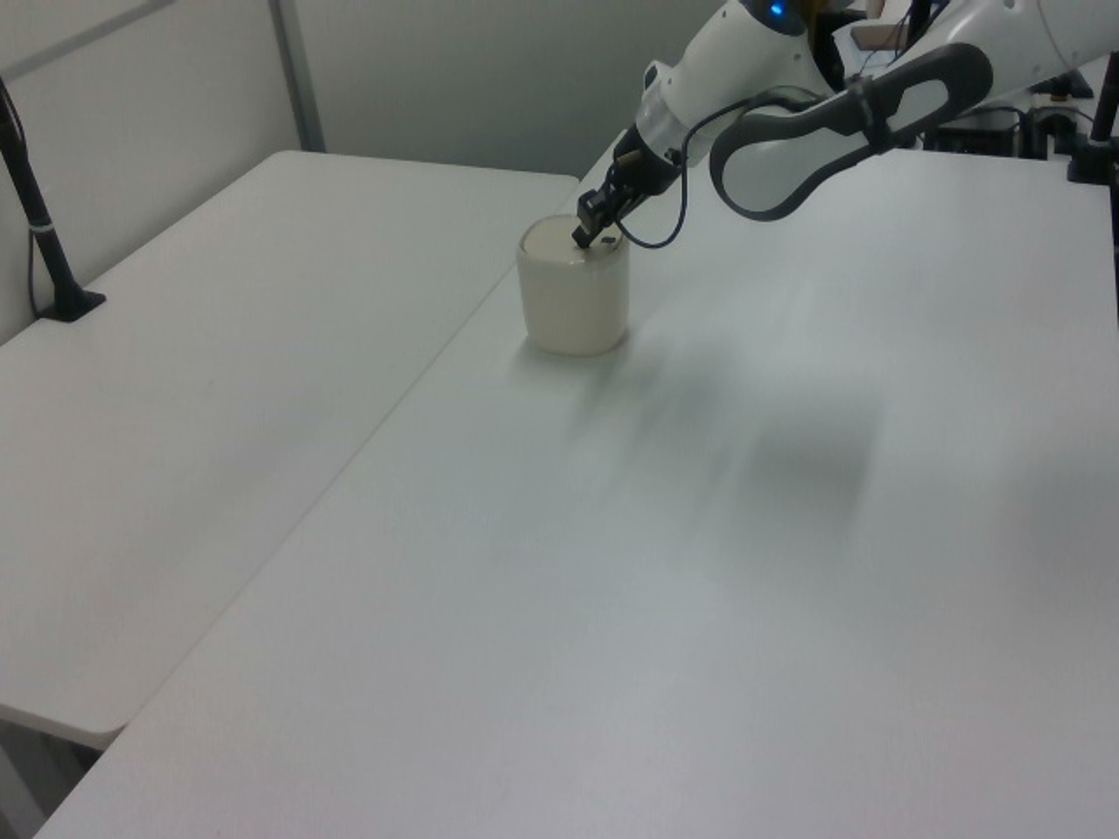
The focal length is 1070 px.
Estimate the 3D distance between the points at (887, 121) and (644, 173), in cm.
28.6
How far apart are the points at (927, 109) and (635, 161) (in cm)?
32.1
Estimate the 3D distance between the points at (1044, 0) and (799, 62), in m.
0.222
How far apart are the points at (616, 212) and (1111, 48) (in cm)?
50.8
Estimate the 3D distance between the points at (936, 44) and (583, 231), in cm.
46.1
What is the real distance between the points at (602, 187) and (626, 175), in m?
0.034
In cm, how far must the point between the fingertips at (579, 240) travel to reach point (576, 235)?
1.8
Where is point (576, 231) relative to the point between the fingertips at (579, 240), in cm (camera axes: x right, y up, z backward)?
-0.4, 0.7, 2.0
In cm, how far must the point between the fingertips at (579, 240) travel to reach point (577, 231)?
2.3
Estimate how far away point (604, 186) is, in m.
1.163
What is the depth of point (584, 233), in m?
1.239
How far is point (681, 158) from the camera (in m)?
1.098
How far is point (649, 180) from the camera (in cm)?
113.8
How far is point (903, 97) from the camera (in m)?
0.907
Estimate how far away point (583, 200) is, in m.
1.162
